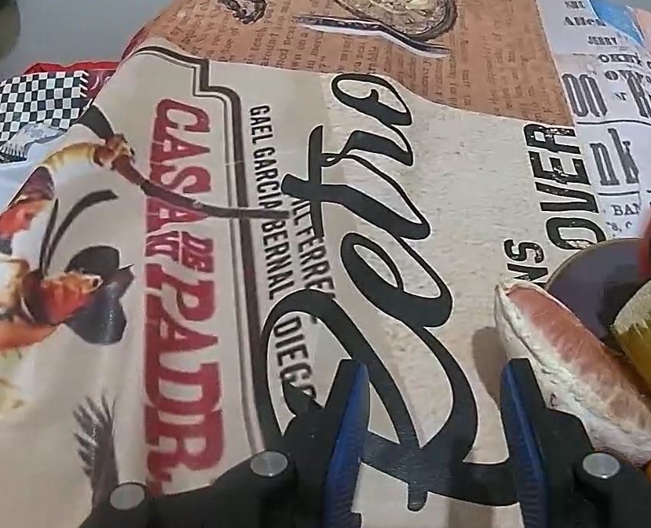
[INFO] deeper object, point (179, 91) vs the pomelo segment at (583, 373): Point (179, 91)
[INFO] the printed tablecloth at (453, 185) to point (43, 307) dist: 0.228 metres
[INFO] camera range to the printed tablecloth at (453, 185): 0.273 metres
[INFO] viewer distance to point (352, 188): 0.252 metres
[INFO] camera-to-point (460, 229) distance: 0.252 metres
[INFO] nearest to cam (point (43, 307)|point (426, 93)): Point (43, 307)
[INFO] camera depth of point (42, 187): 0.204 metres
